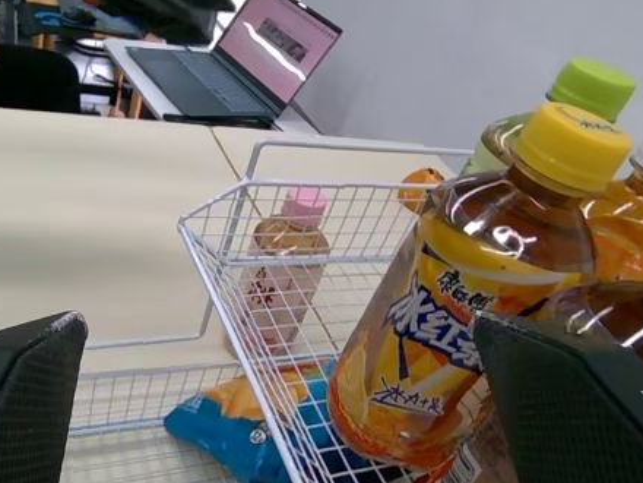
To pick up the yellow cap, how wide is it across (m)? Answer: 0.028 meters
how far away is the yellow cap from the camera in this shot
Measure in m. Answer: 0.165 meters
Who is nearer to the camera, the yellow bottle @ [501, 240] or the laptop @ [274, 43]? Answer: The yellow bottle
